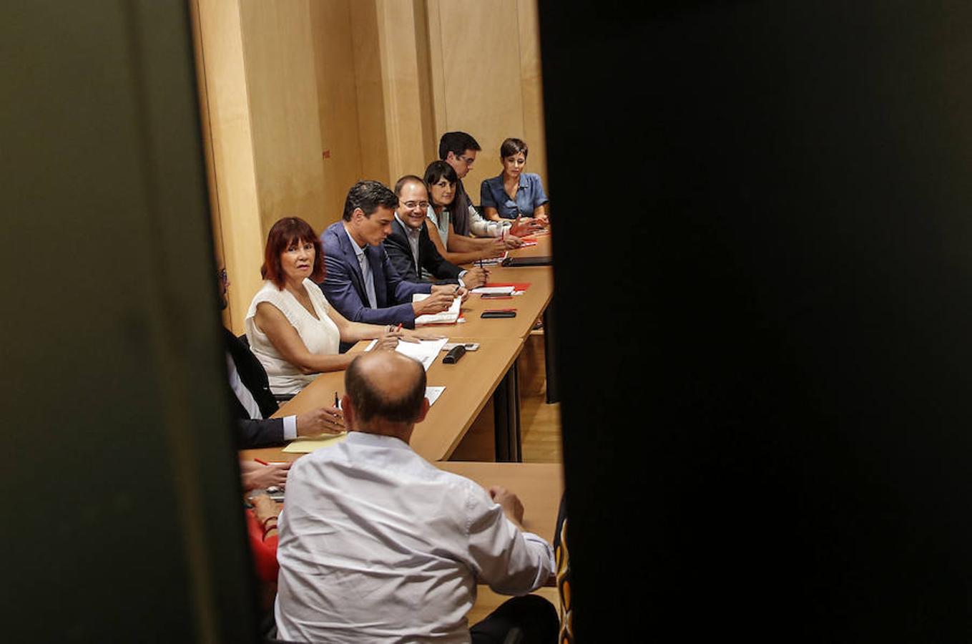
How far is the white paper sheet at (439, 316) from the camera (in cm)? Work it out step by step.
Edges: (413, 300), (461, 300)
True size ≈ 21.6 cm
Apparent size = 461 - 413 = 48 px
Focal length ≈ 980 px
Depth = focal length * true size / apparent size = 980 * 21.6 / 48 = 441.0 cm
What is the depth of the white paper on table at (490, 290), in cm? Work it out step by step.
Edges: (468, 291), (517, 290)
True size ≈ 24.3 cm
Apparent size = sqrt((517 - 468)^2 + (291 - 290)^2) = 49 px
Depth = focal length * true size / apparent size = 980 * 24.3 / 49 = 486.0 cm
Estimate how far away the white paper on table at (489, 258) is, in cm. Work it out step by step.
Edges: (472, 260), (507, 258)
True size ≈ 21.1 cm
Apparent size = sqrt((507 - 472)^2 + (260 - 258)^2) = 35 px
Depth = focal length * true size / apparent size = 980 * 21.1 / 35 = 590.8 cm
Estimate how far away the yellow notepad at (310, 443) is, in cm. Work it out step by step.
Edges: (282, 450), (340, 440)
True size ≈ 17.3 cm
Apparent size = sqrt((340 - 282)^2 + (450 - 440)^2) = 59 px
Depth = focal length * true size / apparent size = 980 * 17.3 / 59 = 287.4 cm
